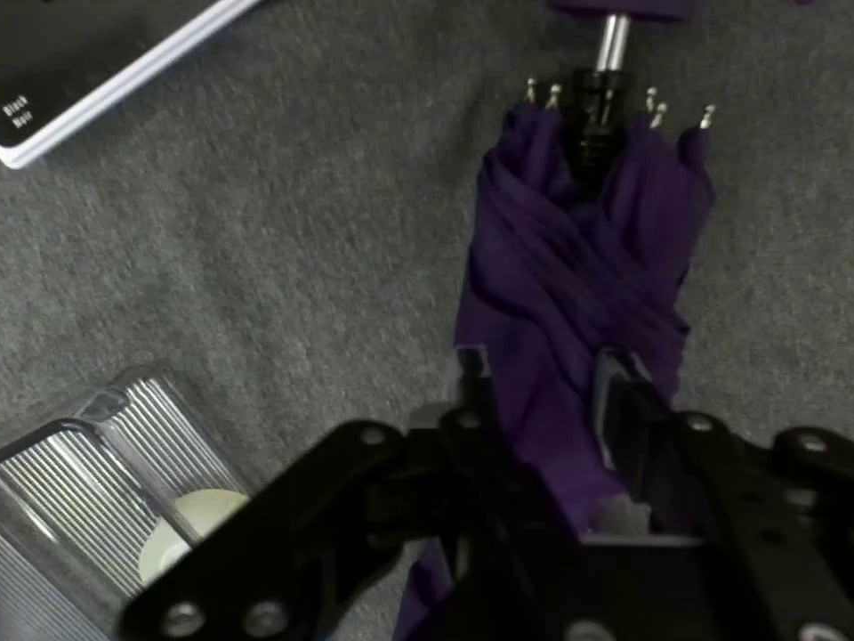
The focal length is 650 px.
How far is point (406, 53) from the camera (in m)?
0.20
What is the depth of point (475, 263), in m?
0.19
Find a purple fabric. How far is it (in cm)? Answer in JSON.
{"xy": [576, 259], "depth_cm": 17.8}
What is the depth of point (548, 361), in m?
0.18
